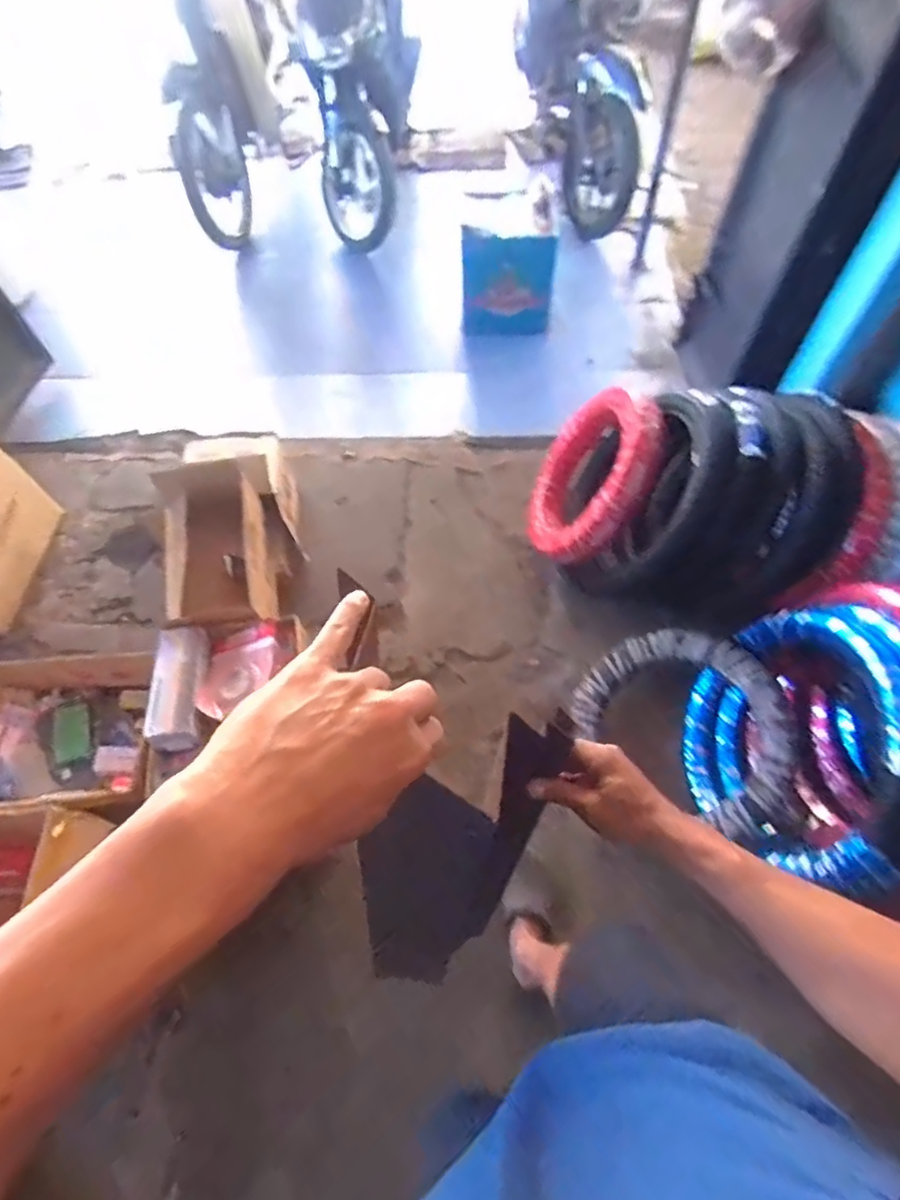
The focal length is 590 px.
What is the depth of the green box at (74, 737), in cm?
150.7
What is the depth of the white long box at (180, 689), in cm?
135.3
